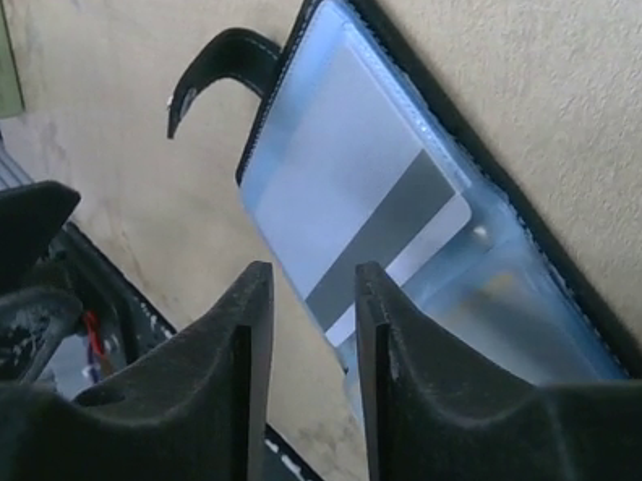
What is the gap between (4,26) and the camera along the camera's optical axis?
0.48 metres

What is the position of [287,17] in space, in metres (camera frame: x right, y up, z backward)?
(-0.010, 0.067, -0.186)

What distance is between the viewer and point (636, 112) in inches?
4.39

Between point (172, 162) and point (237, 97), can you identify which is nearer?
point (237, 97)

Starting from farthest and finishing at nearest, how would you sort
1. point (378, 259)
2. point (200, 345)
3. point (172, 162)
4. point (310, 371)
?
1. point (172, 162)
2. point (310, 371)
3. point (378, 259)
4. point (200, 345)

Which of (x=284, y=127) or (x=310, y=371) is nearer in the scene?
(x=284, y=127)

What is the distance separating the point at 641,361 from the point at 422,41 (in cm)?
8.3

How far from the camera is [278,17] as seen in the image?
0.625 ft

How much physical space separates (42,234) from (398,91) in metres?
0.15

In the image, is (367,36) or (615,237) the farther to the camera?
(367,36)

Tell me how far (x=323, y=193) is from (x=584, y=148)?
0.261 ft

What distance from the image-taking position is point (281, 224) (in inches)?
8.22

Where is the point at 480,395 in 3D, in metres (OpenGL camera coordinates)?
(0.018, -0.018, -0.074)

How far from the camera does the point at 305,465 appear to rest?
27.8 centimetres

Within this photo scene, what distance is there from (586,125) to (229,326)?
76 millimetres

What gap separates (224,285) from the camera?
29.1 centimetres

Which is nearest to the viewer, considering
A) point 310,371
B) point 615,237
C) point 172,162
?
point 615,237

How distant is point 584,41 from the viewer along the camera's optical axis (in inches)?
4.52

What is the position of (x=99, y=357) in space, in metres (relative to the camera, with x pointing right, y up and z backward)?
(-0.174, -0.091, -0.504)

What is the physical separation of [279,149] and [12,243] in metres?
0.11

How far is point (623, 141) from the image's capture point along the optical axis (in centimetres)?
11.5

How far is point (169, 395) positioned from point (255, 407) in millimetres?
29

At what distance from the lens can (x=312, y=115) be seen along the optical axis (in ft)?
0.57
